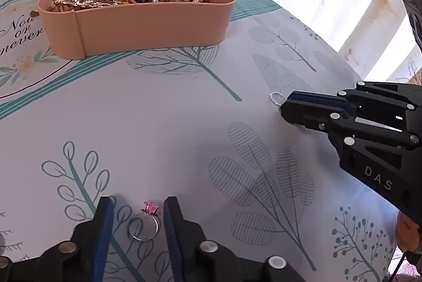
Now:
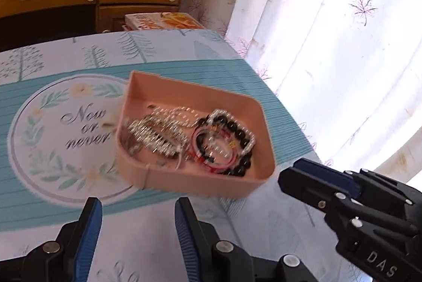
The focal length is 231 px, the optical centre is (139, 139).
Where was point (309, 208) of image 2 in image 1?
[301, 54]
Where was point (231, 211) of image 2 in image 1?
[202, 58]
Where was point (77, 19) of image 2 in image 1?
out of view
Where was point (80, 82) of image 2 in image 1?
[12, 6]
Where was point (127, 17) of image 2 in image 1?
out of view
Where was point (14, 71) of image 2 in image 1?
out of view
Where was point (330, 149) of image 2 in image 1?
[305, 22]
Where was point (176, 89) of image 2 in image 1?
out of view
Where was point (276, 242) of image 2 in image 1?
[277, 86]
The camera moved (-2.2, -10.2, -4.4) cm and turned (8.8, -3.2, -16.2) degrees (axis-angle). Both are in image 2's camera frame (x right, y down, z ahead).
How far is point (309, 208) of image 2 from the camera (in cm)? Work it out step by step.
Match in image 1: (301, 54)
Lens distortion: too large to triangulate
Estimated depth ~ 23.9 cm
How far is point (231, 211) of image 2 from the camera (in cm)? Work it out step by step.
Match in image 1: (202, 58)
Lens distortion: too large to triangulate
Estimated depth ~ 23.4 cm
